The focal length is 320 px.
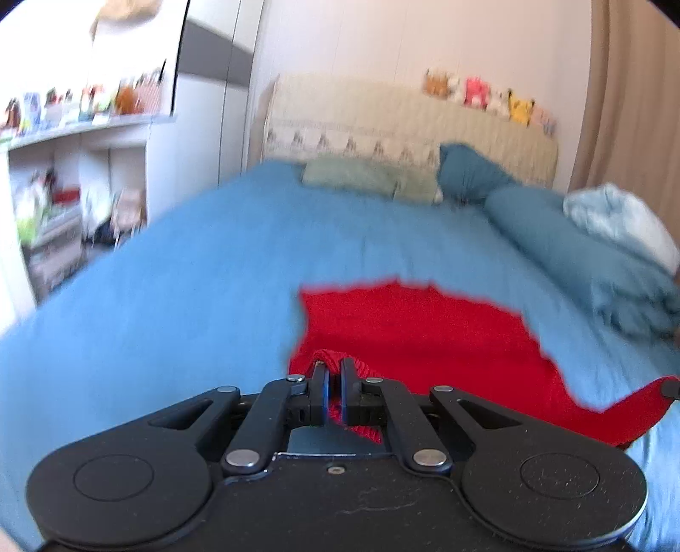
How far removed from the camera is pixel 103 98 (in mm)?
740

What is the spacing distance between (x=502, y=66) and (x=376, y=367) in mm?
2000

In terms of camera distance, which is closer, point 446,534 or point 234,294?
point 446,534

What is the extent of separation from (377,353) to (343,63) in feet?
5.770

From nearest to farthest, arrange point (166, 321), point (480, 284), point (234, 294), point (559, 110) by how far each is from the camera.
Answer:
point (166, 321) < point (234, 294) < point (480, 284) < point (559, 110)

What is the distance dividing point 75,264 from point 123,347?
2.942ft

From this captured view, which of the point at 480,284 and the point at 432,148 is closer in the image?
the point at 480,284

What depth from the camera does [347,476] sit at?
57 mm

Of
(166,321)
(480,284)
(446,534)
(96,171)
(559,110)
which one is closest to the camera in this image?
(446,534)

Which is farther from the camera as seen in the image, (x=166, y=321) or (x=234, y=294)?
(x=234, y=294)

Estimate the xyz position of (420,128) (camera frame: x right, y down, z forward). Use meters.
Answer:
(0.453, -0.932, 1.547)

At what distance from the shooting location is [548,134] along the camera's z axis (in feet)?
4.863

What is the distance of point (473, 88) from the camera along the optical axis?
1.445 meters

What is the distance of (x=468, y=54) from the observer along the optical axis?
1356mm

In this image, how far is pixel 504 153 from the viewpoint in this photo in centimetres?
154.2

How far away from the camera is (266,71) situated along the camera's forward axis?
4.969 feet

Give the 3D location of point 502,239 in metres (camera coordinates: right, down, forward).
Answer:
(0.640, -0.223, 1.105)

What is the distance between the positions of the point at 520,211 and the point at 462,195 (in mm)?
526

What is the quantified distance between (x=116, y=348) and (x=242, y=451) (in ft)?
1.368

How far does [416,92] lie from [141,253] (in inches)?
63.39

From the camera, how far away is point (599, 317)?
0.629m

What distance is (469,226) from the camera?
118.5 cm

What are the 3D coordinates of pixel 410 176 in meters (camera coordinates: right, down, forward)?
(0.338, -0.565, 1.385)
